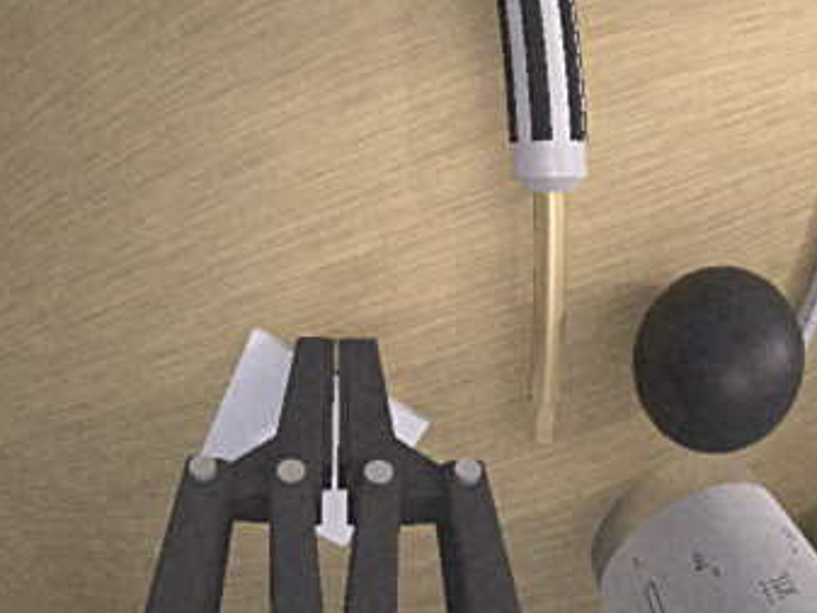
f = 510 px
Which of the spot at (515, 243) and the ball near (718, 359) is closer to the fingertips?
That's the spot at (515, 243).
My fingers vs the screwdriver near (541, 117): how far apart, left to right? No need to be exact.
Roughly 4 centimeters to the right for the screwdriver near (541, 117).
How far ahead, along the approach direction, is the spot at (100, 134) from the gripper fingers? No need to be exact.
The spot at (100, 134) is 3 centimeters ahead.
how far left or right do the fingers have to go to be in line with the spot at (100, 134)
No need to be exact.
It comes to 6 centimeters to the left.
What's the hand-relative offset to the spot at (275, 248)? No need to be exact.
Looks like 1 centimeter to the left, 2 centimeters up and 2 centimeters forward.
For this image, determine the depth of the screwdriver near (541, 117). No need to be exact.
9 centimeters or so.
